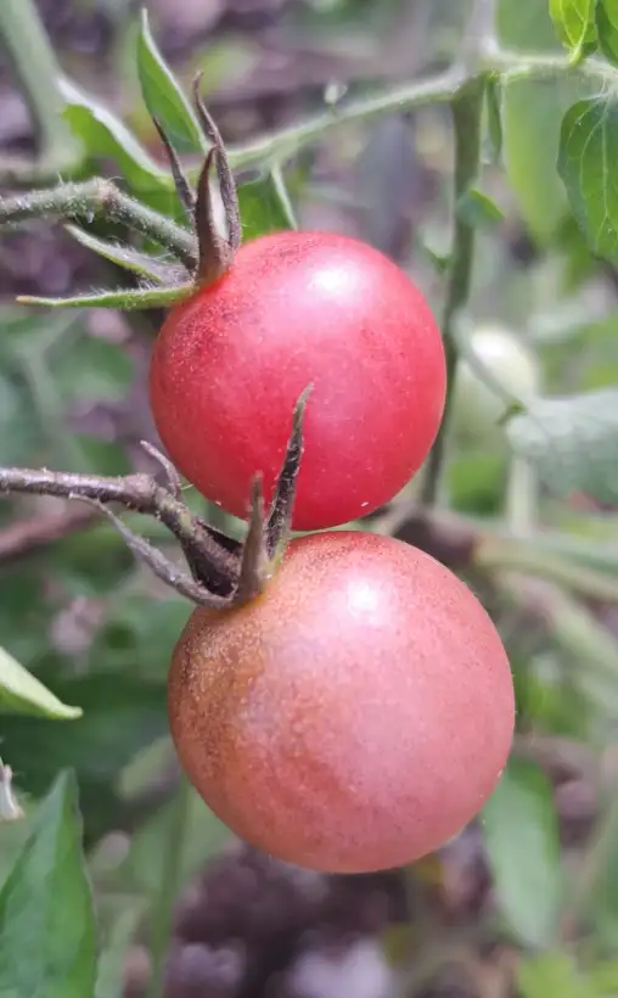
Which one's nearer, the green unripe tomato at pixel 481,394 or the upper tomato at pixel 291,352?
the upper tomato
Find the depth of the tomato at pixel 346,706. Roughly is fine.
13 centimeters
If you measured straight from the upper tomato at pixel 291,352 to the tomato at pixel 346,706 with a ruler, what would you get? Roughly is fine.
3 centimeters
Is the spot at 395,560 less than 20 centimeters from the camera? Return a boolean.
true
